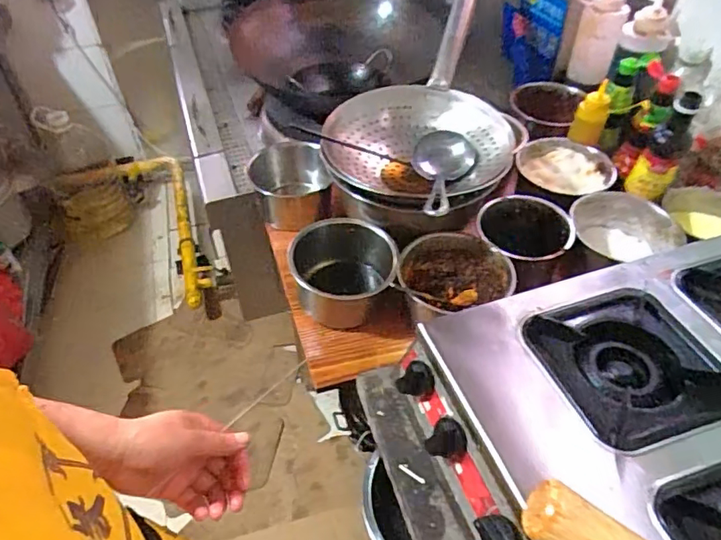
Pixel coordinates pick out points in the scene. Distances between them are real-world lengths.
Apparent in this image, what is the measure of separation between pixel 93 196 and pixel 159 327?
0.61 meters

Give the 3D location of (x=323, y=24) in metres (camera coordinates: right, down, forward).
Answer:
(-0.089, -0.587, 1.260)

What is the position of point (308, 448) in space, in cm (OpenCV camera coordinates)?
(-15.1, 51.1, 151.1)

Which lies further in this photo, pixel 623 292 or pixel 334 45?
pixel 334 45

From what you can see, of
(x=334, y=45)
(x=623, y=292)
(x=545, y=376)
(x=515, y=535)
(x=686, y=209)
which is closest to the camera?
(x=515, y=535)

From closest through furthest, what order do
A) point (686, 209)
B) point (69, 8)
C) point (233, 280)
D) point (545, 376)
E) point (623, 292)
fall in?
1. point (545, 376)
2. point (623, 292)
3. point (686, 209)
4. point (233, 280)
5. point (69, 8)

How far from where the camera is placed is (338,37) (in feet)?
4.29

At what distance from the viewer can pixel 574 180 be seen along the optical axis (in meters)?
0.91

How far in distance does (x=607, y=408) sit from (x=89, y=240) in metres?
1.97

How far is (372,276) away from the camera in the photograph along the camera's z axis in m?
0.85

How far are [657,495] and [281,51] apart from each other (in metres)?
1.35

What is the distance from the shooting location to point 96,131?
1.94 m

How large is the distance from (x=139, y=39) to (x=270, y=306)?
1434 millimetres

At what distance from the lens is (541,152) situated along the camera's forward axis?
3.098 ft

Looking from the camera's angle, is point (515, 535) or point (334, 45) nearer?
point (515, 535)

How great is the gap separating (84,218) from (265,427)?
111.4cm

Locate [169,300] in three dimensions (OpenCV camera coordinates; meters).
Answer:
(-0.689, 0.111, 1.882)

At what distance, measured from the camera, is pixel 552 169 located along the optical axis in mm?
916

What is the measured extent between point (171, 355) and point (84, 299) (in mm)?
475

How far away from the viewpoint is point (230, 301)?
1.72 meters

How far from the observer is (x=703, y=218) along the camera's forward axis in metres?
0.82

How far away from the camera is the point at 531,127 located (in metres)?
0.98
